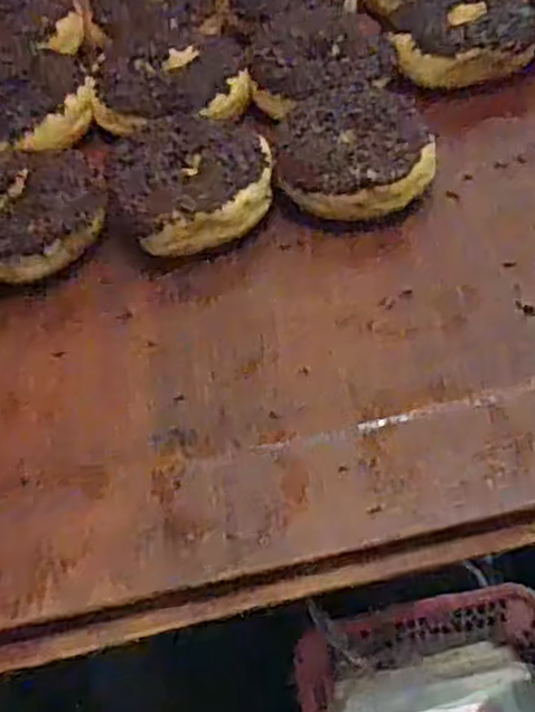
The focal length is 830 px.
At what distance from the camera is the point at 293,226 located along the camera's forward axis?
44.6 centimetres

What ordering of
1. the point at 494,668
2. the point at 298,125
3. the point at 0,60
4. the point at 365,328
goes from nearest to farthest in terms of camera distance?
the point at 365,328 → the point at 298,125 → the point at 0,60 → the point at 494,668

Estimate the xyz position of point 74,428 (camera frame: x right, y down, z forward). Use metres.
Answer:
(-0.088, 0.033, 0.392)

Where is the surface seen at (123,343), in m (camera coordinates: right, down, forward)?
(-0.071, -0.007, 0.416)

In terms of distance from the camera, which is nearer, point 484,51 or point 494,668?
point 484,51

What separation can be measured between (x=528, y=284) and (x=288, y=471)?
6.10 inches

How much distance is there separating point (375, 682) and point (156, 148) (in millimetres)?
435

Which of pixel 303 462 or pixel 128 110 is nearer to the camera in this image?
pixel 303 462

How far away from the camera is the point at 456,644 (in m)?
0.659

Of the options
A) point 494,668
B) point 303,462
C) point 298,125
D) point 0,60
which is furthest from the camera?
point 494,668

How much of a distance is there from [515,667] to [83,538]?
433mm

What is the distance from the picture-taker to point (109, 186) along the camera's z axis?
44.6 cm

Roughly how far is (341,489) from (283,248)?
0.142m

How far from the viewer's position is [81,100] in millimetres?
496

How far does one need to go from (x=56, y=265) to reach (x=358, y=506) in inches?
7.82

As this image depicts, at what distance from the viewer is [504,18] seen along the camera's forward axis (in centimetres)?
47.9

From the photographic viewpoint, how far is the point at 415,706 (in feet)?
2.119

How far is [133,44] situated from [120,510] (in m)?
0.311

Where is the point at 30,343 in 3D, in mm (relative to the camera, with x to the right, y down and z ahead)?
(-118, -7, 422)

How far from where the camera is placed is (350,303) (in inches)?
16.24

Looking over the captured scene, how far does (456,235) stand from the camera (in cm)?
43.4

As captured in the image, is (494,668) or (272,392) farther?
(494,668)

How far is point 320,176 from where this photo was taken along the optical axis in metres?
0.429
